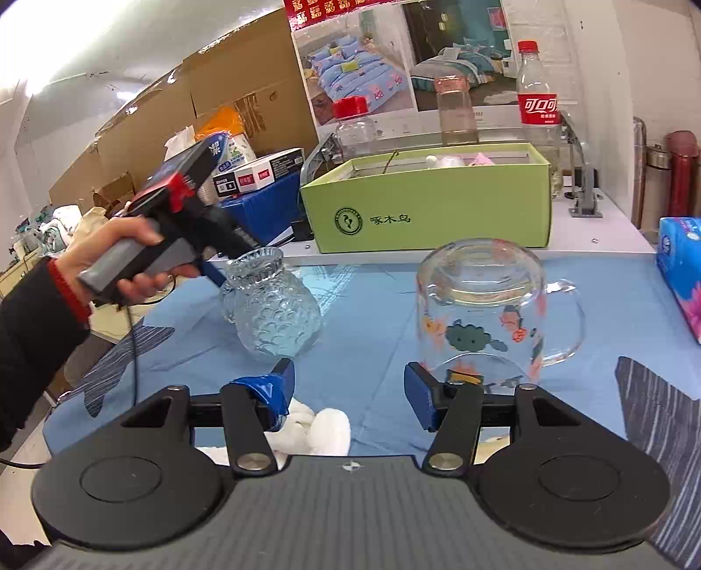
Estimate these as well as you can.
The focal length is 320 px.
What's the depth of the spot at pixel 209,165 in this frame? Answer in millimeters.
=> 290 mm.
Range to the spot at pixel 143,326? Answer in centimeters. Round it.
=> 39 cm.
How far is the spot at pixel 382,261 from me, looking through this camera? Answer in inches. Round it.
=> 15 in.
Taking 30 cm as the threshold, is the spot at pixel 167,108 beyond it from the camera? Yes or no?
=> Yes.
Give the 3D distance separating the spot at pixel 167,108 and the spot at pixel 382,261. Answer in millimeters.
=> 785 mm.
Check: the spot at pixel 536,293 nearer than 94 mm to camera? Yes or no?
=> No.
